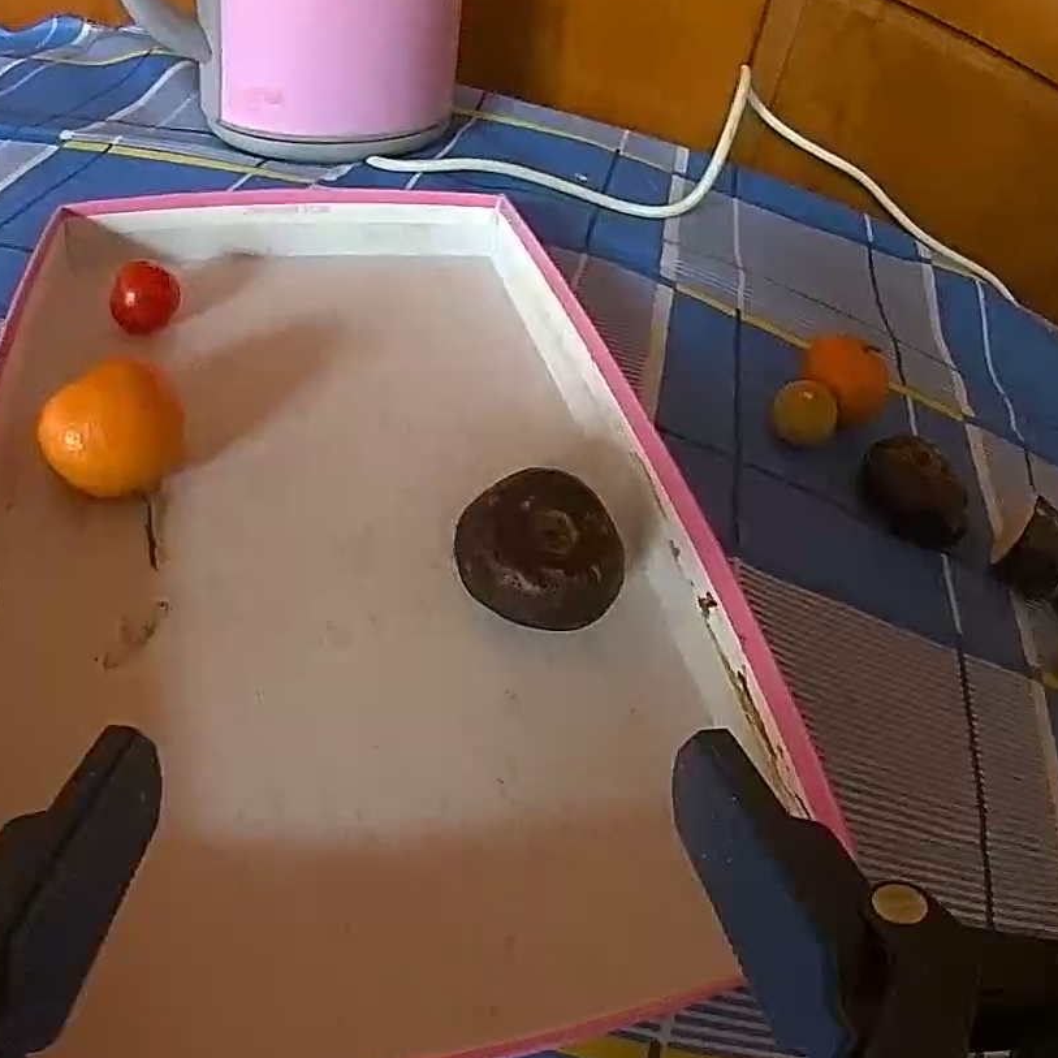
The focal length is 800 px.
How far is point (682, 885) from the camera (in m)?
0.163
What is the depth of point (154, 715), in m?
0.177
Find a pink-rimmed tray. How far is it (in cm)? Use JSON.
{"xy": [417, 853], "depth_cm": 16.3}
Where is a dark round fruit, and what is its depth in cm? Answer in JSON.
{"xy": [539, 547], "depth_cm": 19.7}
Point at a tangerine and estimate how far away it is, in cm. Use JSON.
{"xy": [112, 424], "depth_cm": 20.0}
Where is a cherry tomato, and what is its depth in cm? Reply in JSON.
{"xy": [142, 294], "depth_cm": 26.4}
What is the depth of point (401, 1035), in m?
0.135
